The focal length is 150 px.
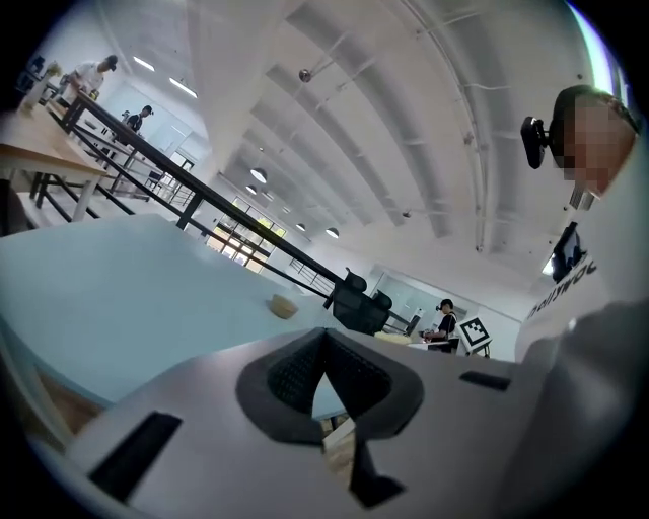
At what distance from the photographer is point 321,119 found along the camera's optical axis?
9.027ft

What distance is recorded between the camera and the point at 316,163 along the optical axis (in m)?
4.25

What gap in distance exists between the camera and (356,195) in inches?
186.76

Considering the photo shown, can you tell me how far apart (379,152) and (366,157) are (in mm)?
404

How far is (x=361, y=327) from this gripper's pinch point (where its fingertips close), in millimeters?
1551

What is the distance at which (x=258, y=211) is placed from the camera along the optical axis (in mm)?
6866

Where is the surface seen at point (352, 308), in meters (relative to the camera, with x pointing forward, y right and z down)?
(1.358, 0.260, 0.498)

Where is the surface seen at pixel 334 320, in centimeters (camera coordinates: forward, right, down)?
(94.1, 6.4, 42.6)

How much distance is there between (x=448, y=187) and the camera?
99.08 inches

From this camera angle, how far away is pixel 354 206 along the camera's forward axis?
17.375ft

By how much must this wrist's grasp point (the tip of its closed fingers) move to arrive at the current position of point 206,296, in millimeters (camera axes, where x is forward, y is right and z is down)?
(243, -332, 61)

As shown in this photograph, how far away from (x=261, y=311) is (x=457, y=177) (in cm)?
367.6

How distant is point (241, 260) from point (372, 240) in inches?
228.09

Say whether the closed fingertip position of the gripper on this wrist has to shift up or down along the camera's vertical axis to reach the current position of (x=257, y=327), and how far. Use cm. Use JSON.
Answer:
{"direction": "down", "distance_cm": 15.4}

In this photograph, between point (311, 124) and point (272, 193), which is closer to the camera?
point (311, 124)

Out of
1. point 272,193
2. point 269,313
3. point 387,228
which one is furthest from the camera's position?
point 272,193

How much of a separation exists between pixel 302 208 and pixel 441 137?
5980 mm

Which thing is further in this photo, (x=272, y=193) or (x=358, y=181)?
(x=272, y=193)

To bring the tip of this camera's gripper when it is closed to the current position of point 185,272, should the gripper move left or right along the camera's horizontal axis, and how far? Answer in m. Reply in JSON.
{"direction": "left", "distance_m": 0.427}

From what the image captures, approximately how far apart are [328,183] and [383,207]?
1.98 metres

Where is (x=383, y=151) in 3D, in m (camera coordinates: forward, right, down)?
(2.864, 1.308, -2.276)

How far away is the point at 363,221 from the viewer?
587.5cm

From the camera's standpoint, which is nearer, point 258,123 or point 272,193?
point 258,123

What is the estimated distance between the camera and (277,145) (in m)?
4.08

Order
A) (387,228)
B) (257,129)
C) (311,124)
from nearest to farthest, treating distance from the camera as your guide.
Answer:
(311,124)
(257,129)
(387,228)

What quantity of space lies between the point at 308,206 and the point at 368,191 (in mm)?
3138

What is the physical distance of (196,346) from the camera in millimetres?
201
